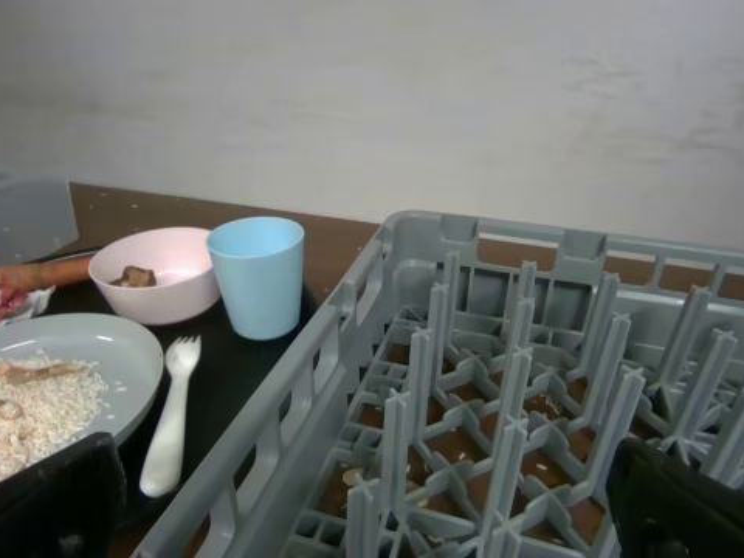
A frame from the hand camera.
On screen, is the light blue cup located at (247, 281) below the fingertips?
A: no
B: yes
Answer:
A
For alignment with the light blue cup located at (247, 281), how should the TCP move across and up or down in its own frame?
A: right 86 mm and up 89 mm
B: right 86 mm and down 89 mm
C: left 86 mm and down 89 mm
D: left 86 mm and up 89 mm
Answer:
C
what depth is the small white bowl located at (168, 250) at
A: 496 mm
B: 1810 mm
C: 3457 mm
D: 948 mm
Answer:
A
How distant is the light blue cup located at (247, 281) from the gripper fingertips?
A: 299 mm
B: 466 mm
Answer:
A
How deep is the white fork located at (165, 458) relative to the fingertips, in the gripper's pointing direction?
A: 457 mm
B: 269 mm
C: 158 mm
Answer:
C
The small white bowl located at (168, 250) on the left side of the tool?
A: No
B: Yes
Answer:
B
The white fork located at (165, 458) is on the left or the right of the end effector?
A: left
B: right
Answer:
A
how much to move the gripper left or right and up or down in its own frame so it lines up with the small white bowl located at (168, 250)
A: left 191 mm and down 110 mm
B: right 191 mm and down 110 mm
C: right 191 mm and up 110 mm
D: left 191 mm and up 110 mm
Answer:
A
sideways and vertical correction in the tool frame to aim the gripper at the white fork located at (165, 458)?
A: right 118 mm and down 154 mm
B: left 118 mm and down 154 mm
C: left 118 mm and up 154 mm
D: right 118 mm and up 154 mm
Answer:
B
